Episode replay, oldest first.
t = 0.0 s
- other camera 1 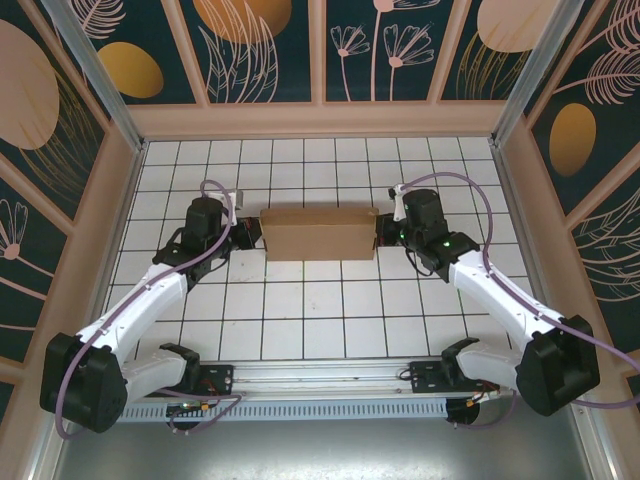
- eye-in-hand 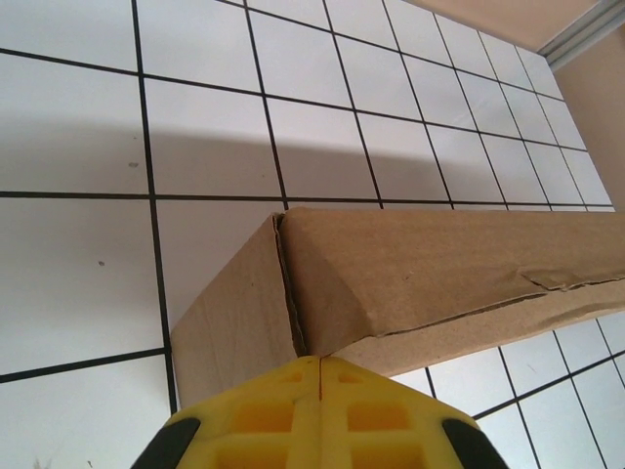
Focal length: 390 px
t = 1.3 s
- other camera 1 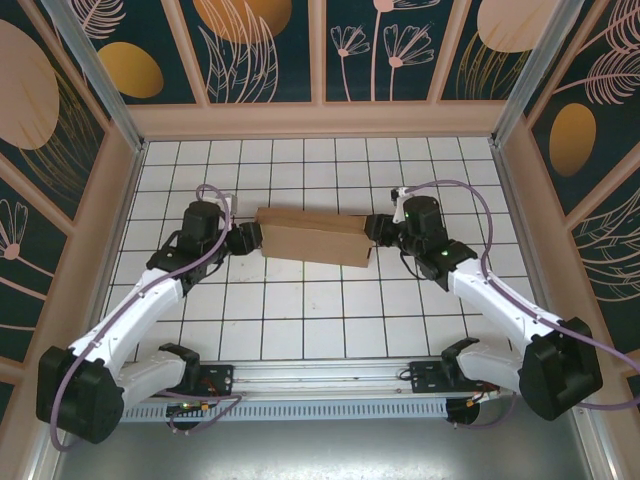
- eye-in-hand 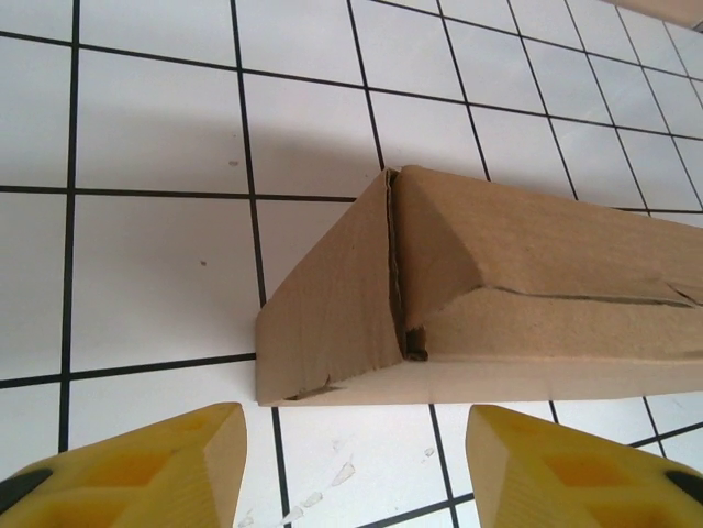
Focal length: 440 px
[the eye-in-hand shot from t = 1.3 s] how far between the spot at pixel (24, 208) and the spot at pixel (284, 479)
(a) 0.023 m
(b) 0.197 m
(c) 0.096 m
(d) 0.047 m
(b) 0.197 m
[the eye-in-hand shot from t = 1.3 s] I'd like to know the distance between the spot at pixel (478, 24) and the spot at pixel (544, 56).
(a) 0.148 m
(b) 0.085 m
(b) 0.085 m
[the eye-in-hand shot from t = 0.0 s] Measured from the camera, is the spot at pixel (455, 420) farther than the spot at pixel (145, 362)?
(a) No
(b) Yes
(a) No
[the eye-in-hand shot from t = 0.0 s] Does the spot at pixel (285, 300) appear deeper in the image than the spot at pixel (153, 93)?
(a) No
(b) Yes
(a) No
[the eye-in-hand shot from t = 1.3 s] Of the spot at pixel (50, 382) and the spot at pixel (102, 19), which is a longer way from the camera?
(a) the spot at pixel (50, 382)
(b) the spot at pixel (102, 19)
(b) the spot at pixel (102, 19)
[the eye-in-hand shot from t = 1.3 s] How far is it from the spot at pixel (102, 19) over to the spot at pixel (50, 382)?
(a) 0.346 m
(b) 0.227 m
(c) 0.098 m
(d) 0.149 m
(b) 0.227 m
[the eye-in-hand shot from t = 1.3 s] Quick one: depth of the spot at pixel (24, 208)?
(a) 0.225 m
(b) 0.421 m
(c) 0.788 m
(a) 0.225 m
